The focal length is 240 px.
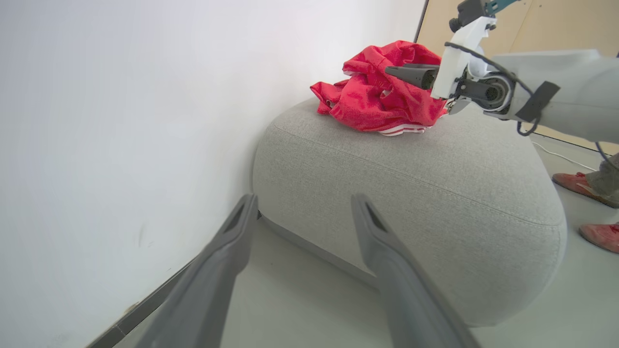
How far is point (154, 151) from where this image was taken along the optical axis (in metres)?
0.359

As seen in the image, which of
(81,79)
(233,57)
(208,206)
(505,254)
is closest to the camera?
(81,79)

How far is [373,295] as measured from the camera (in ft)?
1.776

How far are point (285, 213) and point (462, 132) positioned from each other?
38.6cm

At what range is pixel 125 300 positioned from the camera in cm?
40.7

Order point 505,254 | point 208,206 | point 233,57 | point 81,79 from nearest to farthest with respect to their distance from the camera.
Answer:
point 81,79 → point 505,254 → point 233,57 → point 208,206

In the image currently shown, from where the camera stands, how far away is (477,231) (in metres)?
0.335

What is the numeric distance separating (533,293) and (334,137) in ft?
1.269

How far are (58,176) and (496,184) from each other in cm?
57.8

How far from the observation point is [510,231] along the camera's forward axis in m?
0.320

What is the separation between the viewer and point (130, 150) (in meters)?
0.326

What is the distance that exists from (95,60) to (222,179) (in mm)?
304

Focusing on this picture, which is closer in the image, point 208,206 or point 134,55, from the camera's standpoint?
point 134,55

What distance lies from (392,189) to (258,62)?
14.01 inches

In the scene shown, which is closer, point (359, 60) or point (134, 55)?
point (134, 55)

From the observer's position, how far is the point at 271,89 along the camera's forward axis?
54.2 cm

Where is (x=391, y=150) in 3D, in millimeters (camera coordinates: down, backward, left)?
(-30, -396, -136)

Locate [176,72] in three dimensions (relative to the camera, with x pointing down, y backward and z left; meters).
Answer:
(-0.141, -0.340, 0.196)

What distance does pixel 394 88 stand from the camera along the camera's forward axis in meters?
0.389

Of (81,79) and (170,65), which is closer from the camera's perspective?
(81,79)

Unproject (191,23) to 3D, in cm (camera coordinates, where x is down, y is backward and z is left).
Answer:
(-20.8, -33.1, 17.1)

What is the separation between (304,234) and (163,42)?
41.7 cm

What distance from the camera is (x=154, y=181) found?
377 mm
